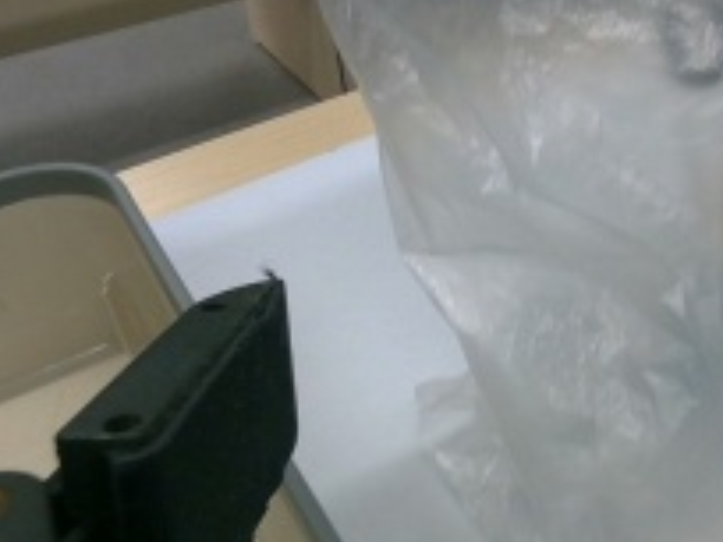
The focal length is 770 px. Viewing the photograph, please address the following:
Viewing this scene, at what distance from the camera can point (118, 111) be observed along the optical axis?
212.2 cm

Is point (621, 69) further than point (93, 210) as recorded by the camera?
No

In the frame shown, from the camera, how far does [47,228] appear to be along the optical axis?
319 millimetres

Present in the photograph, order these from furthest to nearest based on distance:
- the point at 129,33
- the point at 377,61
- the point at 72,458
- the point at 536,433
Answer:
the point at 129,33, the point at 536,433, the point at 377,61, the point at 72,458

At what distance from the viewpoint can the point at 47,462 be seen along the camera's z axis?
0.311 meters

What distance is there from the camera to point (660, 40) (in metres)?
0.207

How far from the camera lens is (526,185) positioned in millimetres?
186

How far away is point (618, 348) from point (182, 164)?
1.248 ft

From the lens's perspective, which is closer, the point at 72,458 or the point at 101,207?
the point at 72,458

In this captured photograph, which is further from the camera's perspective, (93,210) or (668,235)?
(93,210)

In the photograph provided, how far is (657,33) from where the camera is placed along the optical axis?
0.207 metres

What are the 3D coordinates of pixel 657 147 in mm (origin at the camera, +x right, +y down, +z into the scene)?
(83, -35, 206)

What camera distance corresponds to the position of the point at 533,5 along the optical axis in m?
0.200

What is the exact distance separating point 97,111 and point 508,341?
6.888 feet

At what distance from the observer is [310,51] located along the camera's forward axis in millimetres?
1964

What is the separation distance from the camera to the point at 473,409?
0.304 meters

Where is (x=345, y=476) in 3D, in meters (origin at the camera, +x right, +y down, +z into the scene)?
(-0.005, 0.076, 0.289)

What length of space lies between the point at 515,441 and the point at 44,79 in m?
2.367

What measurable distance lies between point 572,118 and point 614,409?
78mm

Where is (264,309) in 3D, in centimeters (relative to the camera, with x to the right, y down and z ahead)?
(-1.1, 0.5, 9.7)

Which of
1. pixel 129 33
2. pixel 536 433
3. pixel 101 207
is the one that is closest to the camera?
pixel 536 433

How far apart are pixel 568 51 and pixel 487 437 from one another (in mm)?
153

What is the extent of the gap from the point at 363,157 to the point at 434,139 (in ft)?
0.915
